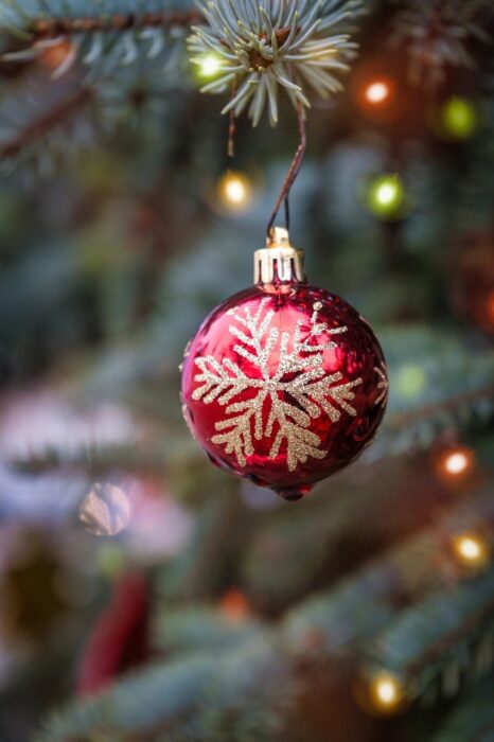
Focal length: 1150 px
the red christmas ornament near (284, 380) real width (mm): 57
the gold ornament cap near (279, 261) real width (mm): 15
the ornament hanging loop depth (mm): 328
